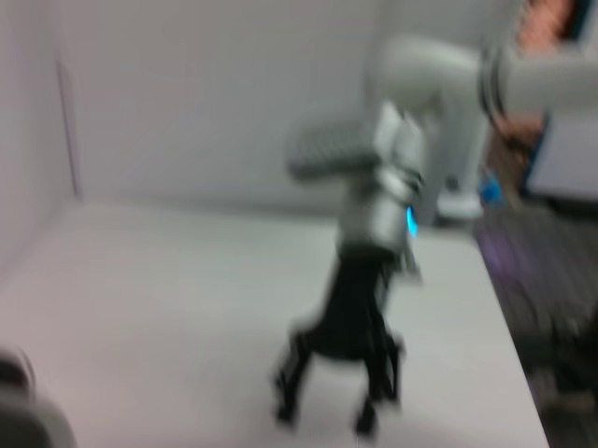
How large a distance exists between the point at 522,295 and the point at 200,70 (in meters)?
1.333

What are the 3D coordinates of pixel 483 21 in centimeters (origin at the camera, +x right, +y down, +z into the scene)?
(23.5, -25.5, 70.7)

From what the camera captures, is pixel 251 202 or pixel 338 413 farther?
pixel 251 202

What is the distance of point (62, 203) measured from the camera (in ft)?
2.542

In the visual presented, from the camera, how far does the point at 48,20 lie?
0.688m

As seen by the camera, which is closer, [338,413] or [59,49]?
[338,413]

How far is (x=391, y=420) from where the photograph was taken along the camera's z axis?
0.512 m

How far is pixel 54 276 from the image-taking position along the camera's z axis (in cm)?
64.2

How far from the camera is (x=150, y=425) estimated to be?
486 mm

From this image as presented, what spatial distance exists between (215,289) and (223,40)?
30.9 cm

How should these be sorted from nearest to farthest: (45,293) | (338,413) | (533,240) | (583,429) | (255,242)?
(338,413) → (45,293) → (255,242) → (583,429) → (533,240)

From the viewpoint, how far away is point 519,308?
1658 mm

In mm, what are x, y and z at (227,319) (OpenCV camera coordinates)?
(-69, 98, 605)

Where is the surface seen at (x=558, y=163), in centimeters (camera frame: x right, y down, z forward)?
(92.8, -22.4, 200.9)

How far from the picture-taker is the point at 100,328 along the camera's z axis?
58.0cm

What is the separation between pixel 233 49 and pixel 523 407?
519 mm

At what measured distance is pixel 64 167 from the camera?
77.4 centimetres

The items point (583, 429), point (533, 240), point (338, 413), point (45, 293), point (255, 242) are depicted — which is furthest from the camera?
point (533, 240)

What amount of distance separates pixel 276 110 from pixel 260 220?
150mm

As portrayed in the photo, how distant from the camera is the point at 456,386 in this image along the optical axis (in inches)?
21.74

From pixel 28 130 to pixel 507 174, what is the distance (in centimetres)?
210.4

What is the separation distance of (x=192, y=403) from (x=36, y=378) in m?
0.144

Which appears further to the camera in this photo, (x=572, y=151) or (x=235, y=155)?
(x=572, y=151)
